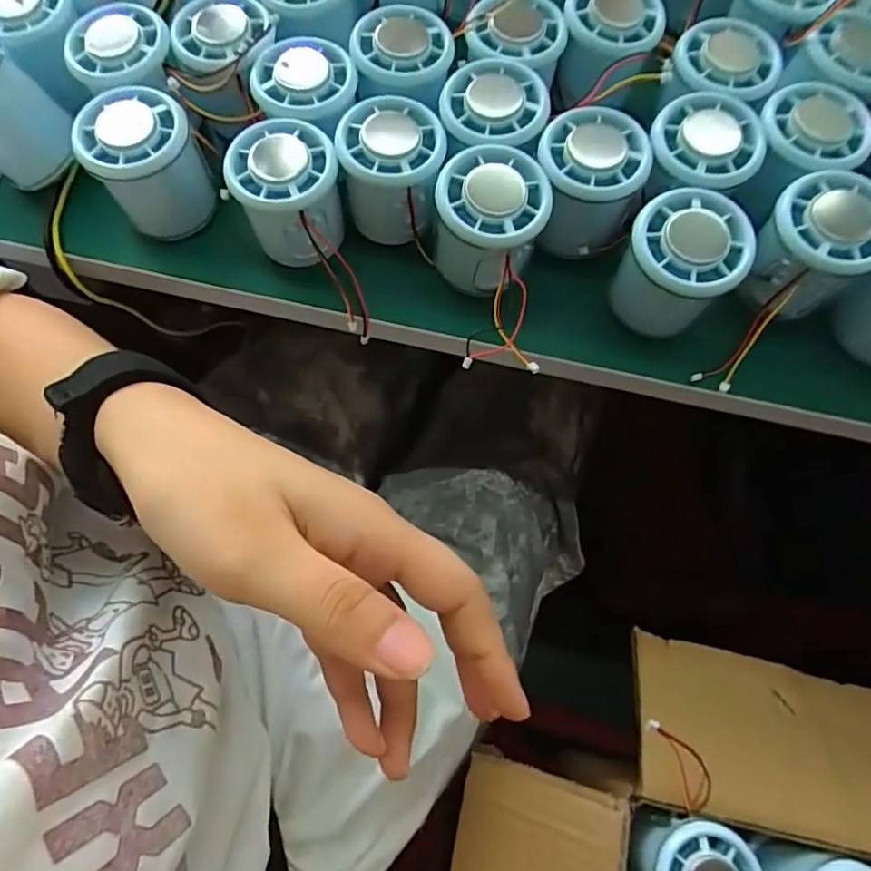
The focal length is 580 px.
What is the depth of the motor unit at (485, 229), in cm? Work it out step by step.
Opposite edges: (492, 144), (492, 296)
Real size ≈ 8.0 cm
Size in the image = 296 − 144 = 152 px
Depth = focal length × real size / size in the image = 580 × 8.0 / 152 = 30.5 cm
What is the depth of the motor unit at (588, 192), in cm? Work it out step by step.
Opposite edges: (589, 105), (589, 256)
Real size ≈ 8.1 cm
Size in the image = 256 − 105 = 151 px
Depth = focal length × real size / size in the image = 580 × 8.1 / 151 = 31.1 cm
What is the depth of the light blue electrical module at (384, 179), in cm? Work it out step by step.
Opposite edges: (390, 96), (390, 245)
Real size ≈ 8.2 cm
Size in the image = 245 − 96 = 149 px
Depth = focal length × real size / size in the image = 580 × 8.2 / 149 = 31.9 cm
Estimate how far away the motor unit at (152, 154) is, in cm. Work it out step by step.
Opposite edges: (95, 96), (206, 225)
Real size ≈ 9.3 cm
Size in the image = √((206 − 95)² + (225 − 96)²) = 170 px
Depth = focal length × real size / size in the image = 580 × 9.3 / 170 = 31.7 cm
